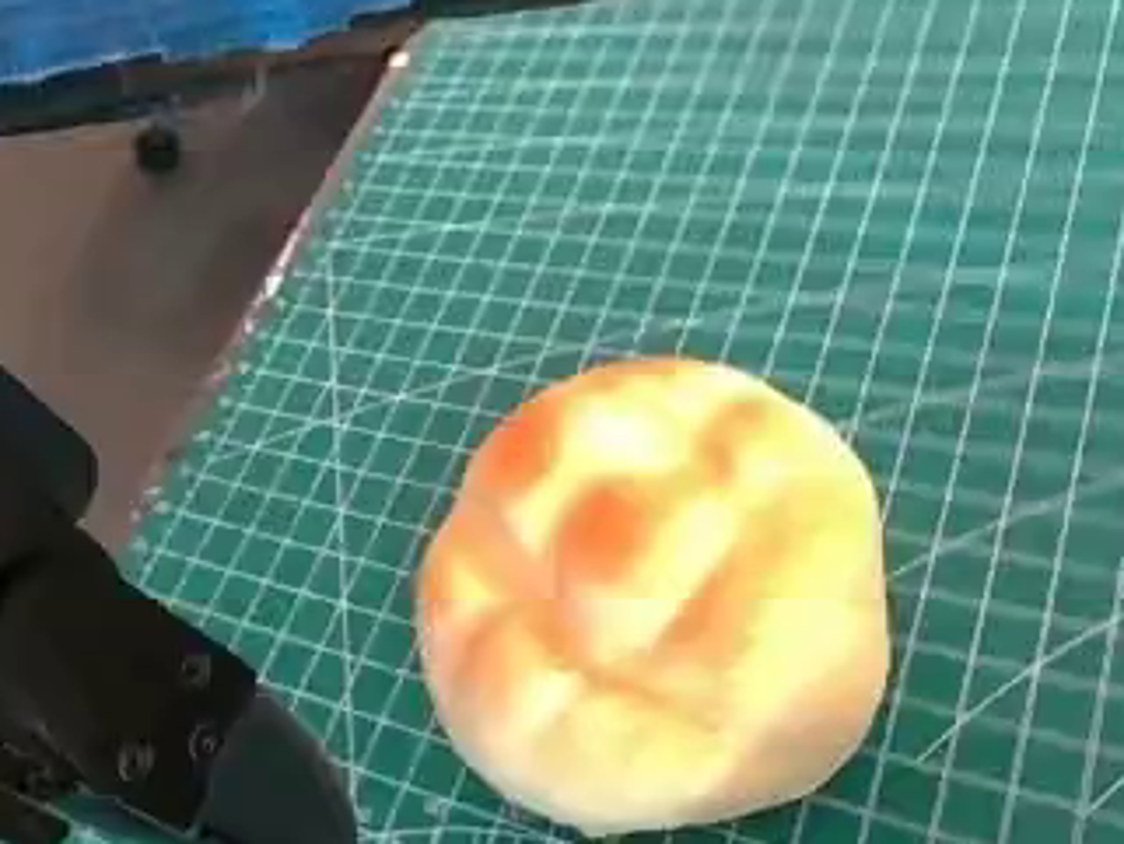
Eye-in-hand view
(1) How wide should I open the fingers to get around the round bread roll?
Solution: about 70 millimeters
(2) Depth to the round bread roll, please.
Solution: about 197 millimeters
